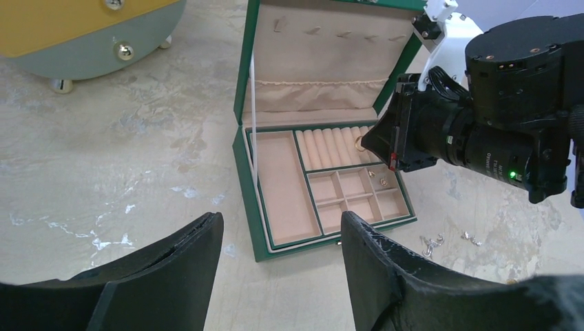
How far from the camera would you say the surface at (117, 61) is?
about 15.3 in
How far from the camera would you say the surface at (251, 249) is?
about 15.3 in
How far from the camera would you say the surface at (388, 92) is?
about 17.6 in
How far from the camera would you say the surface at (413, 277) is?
about 2.7 in
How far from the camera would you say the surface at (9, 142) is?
about 13.6 in
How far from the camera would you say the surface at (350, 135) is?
about 17.6 in
